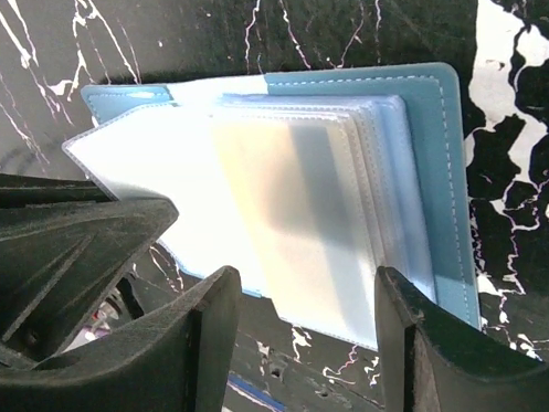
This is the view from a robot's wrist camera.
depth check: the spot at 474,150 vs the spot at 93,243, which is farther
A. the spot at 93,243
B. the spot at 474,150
A

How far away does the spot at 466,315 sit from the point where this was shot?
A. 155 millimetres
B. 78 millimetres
A

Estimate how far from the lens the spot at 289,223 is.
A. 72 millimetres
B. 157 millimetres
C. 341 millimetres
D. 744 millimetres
B

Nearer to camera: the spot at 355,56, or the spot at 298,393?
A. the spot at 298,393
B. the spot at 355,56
B

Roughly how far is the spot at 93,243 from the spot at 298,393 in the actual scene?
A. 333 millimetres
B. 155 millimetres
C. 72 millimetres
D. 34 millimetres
B

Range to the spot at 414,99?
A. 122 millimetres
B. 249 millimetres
A

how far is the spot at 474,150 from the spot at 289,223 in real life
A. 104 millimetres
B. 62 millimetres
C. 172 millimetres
B

